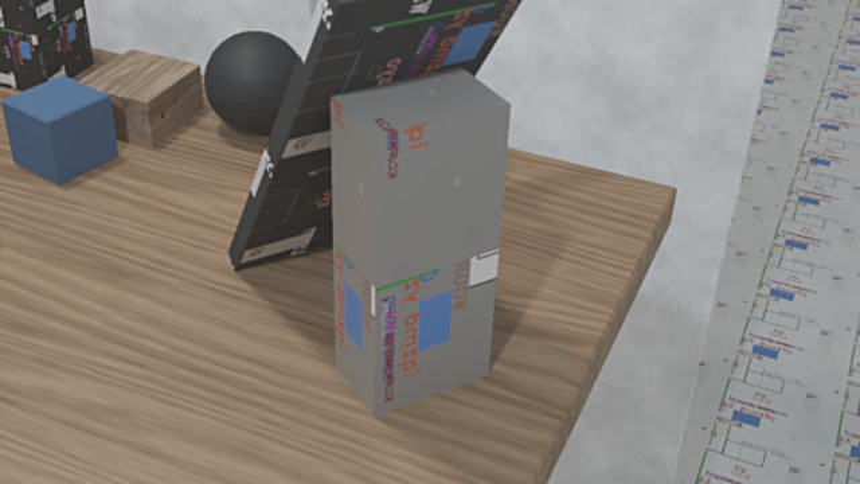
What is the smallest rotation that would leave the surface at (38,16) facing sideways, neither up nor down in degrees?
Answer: approx. 1°
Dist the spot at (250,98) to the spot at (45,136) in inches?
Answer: approx. 4.9 inches
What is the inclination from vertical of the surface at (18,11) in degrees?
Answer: approx. 0°
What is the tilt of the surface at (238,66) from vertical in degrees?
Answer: approx. 42°
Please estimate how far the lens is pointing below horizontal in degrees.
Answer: approx. 34°
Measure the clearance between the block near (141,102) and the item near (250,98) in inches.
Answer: approx. 0.5 inches
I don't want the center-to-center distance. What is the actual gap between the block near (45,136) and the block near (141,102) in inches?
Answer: approx. 0.3 inches
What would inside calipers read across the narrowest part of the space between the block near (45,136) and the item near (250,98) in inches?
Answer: approx. 2.4 inches
